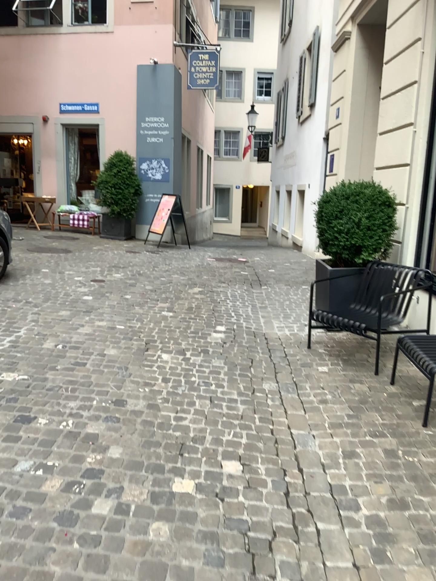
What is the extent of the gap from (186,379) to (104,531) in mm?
1559

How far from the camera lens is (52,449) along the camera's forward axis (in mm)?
2467

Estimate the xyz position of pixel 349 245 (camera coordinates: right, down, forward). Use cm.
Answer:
(123, -36, 450)

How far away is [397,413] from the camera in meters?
3.09

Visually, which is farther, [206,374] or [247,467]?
[206,374]

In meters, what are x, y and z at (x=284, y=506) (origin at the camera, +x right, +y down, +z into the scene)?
(0.31, 1.02, 2.24)

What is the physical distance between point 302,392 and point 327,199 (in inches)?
79.7

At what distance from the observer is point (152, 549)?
6.28ft

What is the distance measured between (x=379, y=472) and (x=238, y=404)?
0.99 m

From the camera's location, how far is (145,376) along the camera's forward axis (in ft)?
11.3

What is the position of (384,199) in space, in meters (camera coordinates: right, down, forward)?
(1.50, -0.76, 4.39)

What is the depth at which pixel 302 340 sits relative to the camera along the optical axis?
175 inches

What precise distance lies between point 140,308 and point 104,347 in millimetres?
1110

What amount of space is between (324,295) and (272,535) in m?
2.78

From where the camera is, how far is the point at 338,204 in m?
4.52

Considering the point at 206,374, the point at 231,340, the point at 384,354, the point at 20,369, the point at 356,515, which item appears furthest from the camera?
the point at 231,340

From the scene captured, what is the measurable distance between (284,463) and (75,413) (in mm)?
1227

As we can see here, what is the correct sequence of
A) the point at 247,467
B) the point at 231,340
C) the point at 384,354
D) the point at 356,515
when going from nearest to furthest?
1. the point at 356,515
2. the point at 247,467
3. the point at 384,354
4. the point at 231,340

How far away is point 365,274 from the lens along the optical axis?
4.59 meters

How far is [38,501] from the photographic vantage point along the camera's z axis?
2096mm

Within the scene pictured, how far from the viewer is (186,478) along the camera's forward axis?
236cm
